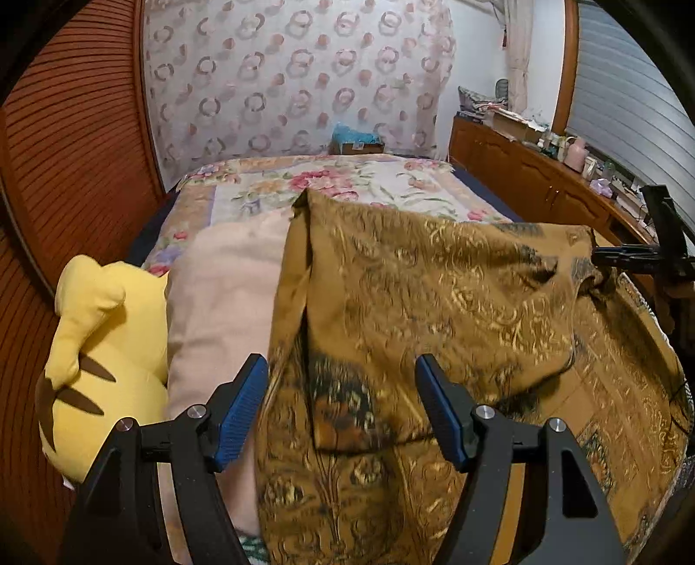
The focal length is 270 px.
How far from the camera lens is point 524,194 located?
4.304 ft

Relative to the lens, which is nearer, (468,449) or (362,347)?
(468,449)

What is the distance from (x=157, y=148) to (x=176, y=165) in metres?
0.208

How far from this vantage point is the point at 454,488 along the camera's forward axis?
112 millimetres

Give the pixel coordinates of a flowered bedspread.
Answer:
(348, 183)

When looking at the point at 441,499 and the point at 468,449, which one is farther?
the point at 441,499

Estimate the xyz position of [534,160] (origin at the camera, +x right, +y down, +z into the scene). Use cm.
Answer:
(116.2, -79.7, 116.5)

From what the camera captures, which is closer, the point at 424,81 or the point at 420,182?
the point at 420,182

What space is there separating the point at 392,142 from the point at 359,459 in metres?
2.108

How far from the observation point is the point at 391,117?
1.657 metres

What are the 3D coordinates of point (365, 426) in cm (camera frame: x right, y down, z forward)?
(1.2, 6.5, 12.1)

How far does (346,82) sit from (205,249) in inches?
73.98

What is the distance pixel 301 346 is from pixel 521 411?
15.5cm

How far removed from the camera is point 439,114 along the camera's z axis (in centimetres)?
171.2

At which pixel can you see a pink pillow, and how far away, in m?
(217, 296), 0.170 m

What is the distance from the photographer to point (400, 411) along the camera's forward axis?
134mm

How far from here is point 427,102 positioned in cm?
158.5

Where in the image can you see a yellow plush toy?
(100, 348)

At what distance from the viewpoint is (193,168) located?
156.5 cm

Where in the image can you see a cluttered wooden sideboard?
(543,183)

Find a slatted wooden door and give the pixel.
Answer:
(65, 152)

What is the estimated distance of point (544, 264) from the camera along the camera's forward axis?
21.4 centimetres
